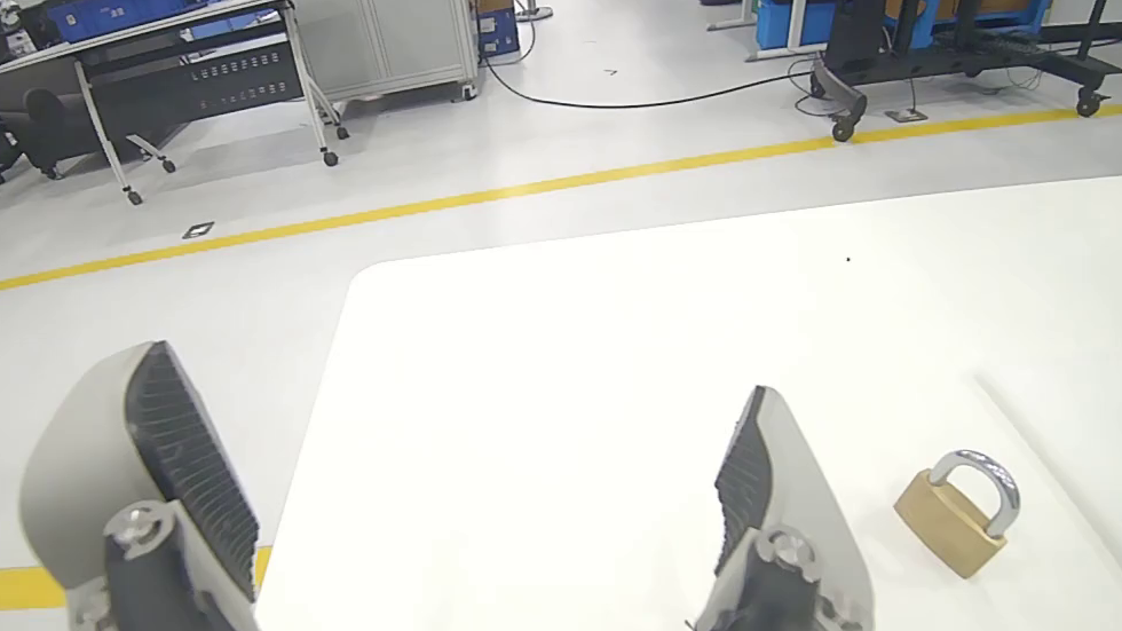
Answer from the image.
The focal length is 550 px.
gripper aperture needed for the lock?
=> The lock has a width of 0.052 m.
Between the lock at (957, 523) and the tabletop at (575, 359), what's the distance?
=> Taking depth into account, the lock and the tabletop are 0.230 m apart.
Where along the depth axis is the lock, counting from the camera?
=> Measured from the camera, the lock is 0.245 m away.
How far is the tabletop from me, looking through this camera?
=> The distance from the camera to the tabletop is 0.394 m.
